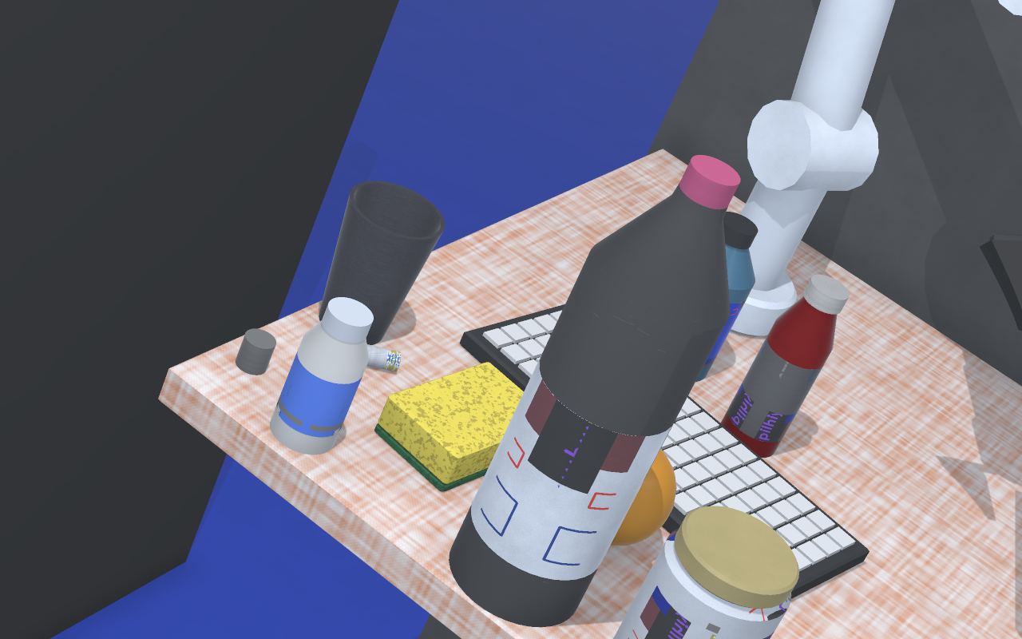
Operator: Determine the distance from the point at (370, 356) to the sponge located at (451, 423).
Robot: 0.10 m
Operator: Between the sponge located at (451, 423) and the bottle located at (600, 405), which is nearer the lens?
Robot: the bottle
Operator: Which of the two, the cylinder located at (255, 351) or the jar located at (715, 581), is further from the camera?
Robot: the cylinder
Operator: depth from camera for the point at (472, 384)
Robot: 1.38 m
